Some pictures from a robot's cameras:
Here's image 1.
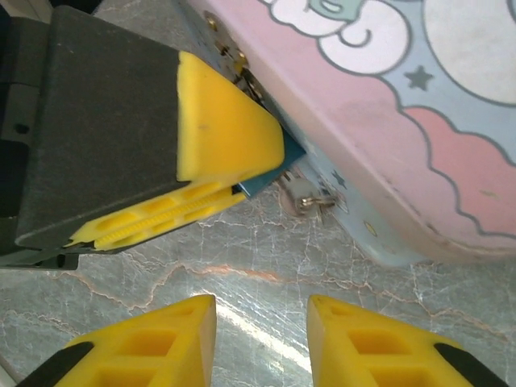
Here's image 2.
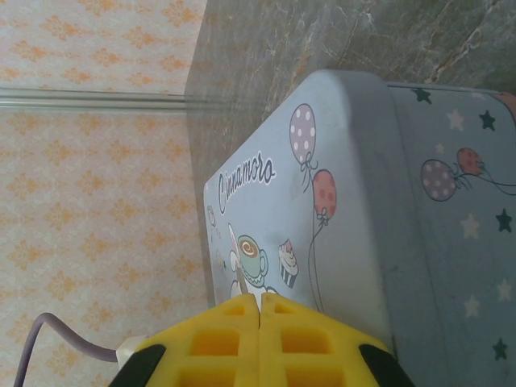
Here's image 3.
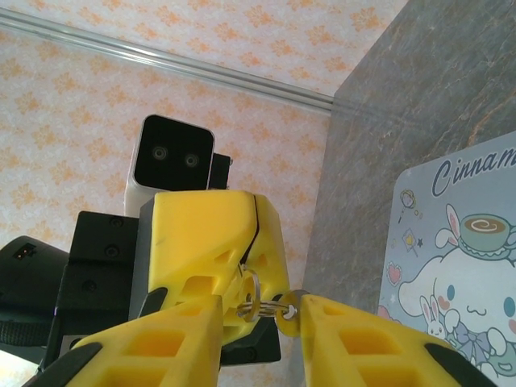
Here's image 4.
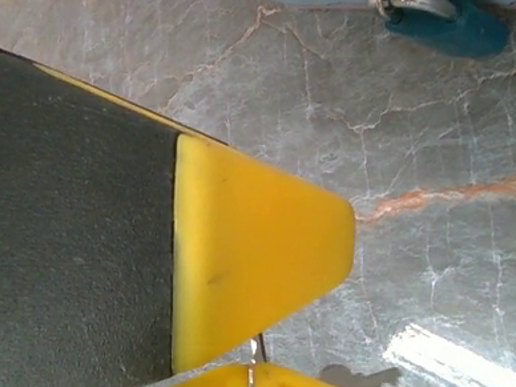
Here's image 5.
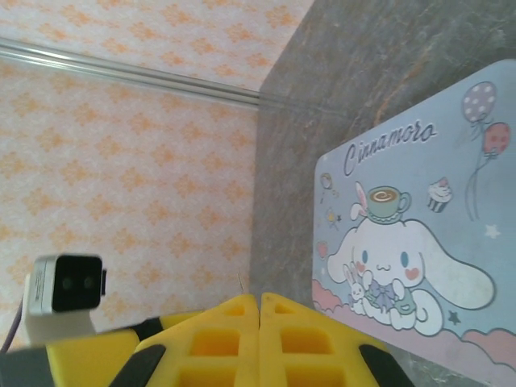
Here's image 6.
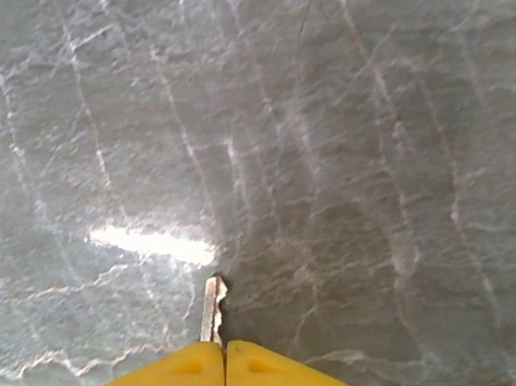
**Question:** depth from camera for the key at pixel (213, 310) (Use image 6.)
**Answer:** 96 millimeters, roughly.

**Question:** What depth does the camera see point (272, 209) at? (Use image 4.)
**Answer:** 82 millimeters, roughly.

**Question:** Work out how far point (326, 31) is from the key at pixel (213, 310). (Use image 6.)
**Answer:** approx 56 millimeters

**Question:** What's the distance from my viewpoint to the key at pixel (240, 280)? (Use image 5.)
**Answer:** Approximately 761 millimeters.

